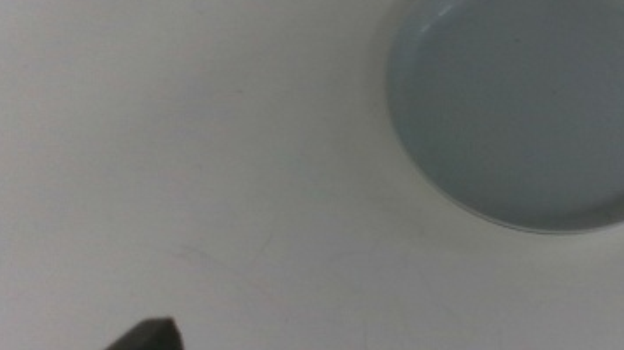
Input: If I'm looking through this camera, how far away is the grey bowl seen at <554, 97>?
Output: 433 millimetres.
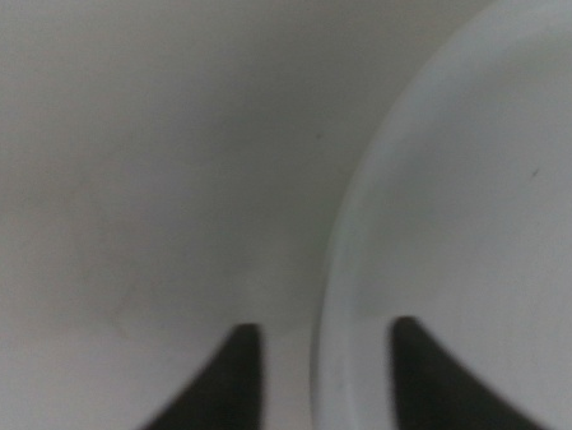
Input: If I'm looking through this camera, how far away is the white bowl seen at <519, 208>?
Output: 129 millimetres.
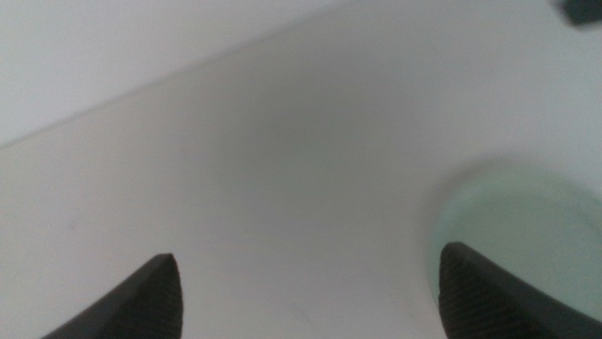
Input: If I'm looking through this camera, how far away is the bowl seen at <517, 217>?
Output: 425 millimetres.
